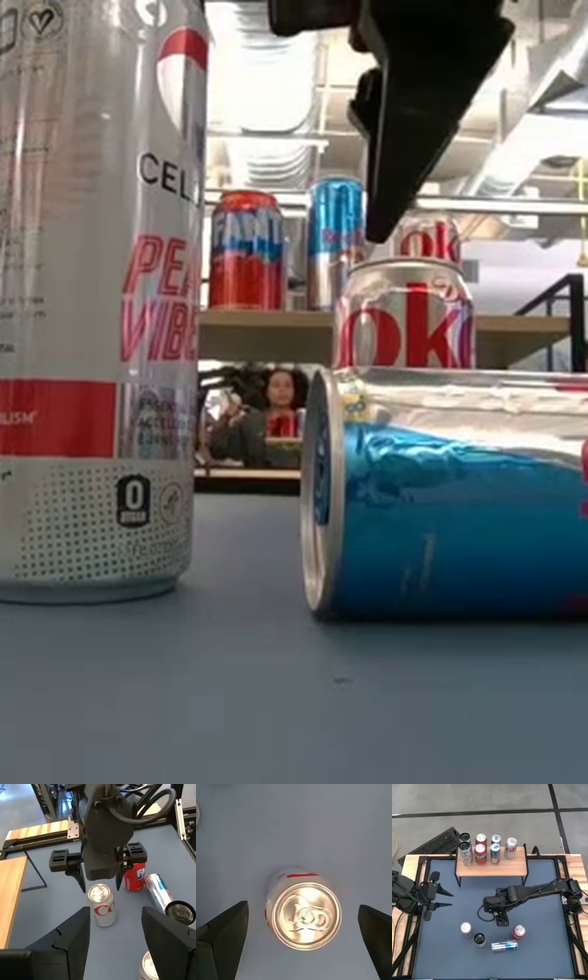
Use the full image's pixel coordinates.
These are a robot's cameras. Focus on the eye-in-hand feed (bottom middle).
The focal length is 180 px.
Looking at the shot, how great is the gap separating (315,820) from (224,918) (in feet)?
0.643

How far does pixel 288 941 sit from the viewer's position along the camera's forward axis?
135mm

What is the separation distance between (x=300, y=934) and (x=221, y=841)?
0.161 m

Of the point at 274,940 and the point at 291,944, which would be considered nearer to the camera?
the point at 291,944

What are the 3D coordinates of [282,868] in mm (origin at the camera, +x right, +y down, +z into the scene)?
(-15, -18, 235)

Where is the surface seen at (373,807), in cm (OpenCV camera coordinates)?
(11.0, -10.4, 24.7)

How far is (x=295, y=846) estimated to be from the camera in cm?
23.6

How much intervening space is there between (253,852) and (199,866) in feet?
0.234

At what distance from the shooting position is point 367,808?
24.6 centimetres

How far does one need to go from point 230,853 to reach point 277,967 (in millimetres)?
166

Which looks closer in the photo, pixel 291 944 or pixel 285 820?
pixel 291 944

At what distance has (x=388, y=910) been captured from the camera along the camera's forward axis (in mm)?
259

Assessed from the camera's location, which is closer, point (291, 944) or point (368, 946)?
point (368, 946)

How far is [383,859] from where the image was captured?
254mm

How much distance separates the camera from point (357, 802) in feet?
0.800

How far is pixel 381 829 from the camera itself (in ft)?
0.823

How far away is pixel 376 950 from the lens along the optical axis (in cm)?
8.8

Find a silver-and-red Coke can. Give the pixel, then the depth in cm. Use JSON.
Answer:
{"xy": [304, 914], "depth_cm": 13.3}
